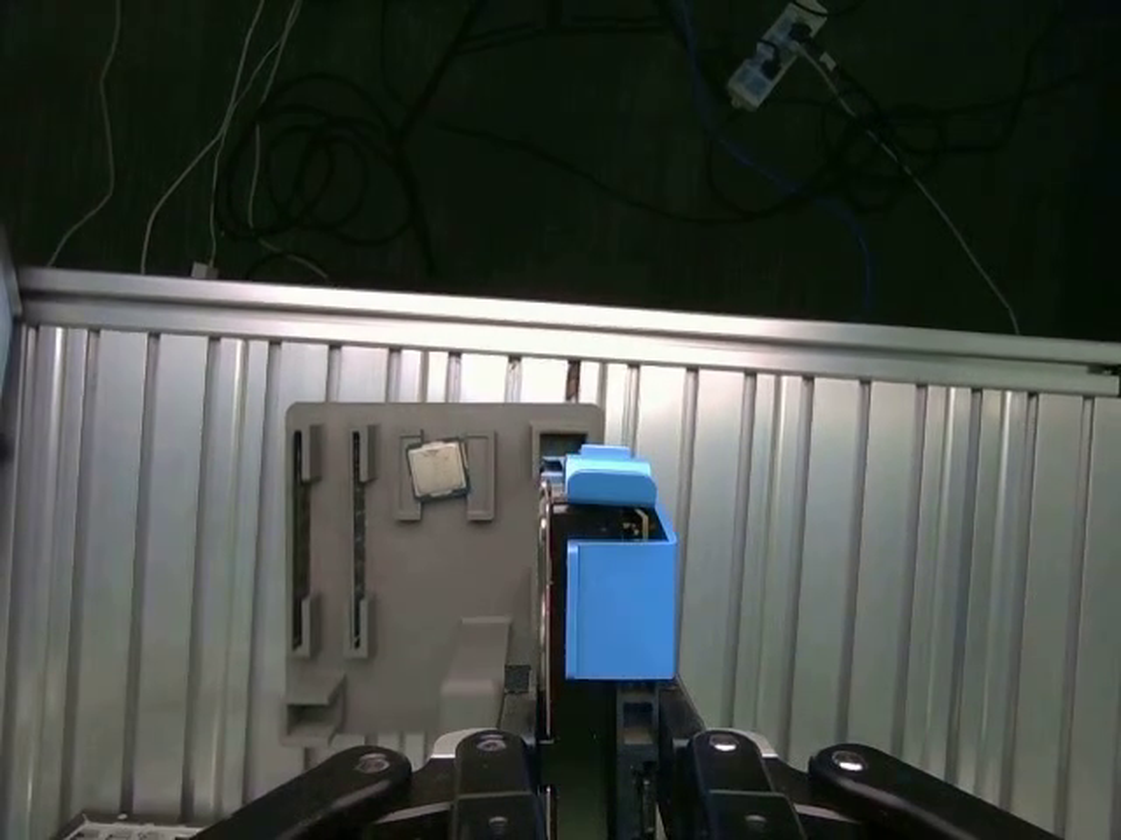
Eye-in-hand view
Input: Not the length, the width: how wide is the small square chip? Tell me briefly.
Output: Maybe 34 mm.
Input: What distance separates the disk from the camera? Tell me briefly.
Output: Around 125 mm.
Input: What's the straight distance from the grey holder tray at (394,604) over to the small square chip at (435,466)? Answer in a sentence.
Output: It's about 96 mm.
